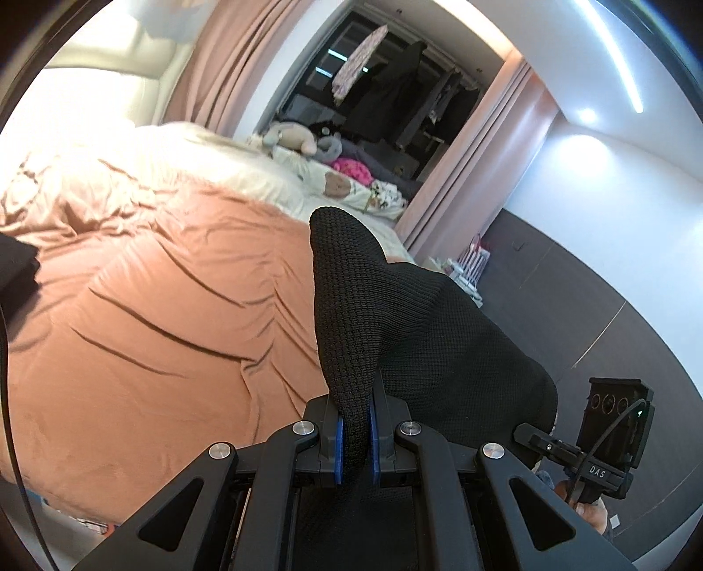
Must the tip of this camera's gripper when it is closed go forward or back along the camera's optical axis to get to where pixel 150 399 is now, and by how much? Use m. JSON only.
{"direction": "forward", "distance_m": 0.126}

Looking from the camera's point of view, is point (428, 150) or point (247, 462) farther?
point (428, 150)

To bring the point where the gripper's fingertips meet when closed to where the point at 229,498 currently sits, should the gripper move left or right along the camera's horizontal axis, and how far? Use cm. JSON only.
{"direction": "left", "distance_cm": 3.2}

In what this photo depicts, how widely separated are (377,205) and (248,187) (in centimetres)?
102.3

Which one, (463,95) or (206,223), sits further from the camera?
(463,95)

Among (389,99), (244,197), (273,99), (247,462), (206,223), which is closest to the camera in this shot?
(247,462)

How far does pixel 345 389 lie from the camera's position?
94 mm

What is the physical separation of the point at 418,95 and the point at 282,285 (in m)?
1.870

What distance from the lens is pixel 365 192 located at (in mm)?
1689

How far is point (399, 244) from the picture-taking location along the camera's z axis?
148.2cm

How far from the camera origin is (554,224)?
1459 millimetres

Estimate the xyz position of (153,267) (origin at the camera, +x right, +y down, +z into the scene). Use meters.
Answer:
(-0.406, -0.074, 0.433)

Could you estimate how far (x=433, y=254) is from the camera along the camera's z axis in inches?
75.15

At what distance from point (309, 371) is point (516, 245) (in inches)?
73.74

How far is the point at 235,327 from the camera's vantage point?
17.75 inches

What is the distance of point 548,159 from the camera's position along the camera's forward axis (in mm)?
1532

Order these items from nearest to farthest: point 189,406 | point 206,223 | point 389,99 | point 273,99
point 189,406 < point 206,223 < point 273,99 < point 389,99

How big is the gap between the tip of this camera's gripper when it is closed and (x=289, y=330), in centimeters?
41.5

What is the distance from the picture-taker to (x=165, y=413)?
10.14 inches

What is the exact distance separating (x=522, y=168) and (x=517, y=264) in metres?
0.808

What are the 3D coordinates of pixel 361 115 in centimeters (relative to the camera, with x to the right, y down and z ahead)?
(5.8, -132.9, 156.0)

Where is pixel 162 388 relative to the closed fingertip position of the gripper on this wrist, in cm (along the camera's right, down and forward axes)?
(-25.5, 7.8, 15.2)

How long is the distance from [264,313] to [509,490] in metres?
0.530

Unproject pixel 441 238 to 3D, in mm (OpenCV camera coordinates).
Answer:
(636, -475, 1833)

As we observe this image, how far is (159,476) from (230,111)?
5.235 feet

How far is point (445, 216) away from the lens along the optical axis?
5.708 ft

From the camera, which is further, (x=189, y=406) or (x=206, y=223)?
(x=206, y=223)
